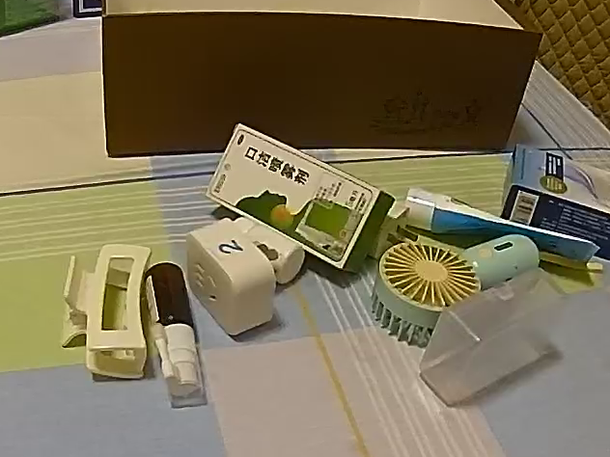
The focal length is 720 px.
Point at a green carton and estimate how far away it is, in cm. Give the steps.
Position in the image: (301, 195)
Edges: (283, 232), (319, 159)
Size in the image = √((319 - 283)² + (232 - 159)²) = 81 px
Actual size ≈ 5.2 cm
Depth = focal length · actual size / size in the image = 720 · 5.2 / 81 = 46.2 cm
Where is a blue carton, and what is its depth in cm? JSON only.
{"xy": [586, 204], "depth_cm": 48.8}
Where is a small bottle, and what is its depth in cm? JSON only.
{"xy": [173, 325], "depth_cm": 39.5}
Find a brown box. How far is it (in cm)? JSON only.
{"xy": [311, 85], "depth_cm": 52.1}
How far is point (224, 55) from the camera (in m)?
0.49
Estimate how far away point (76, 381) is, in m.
0.39
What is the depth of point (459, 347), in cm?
38.5
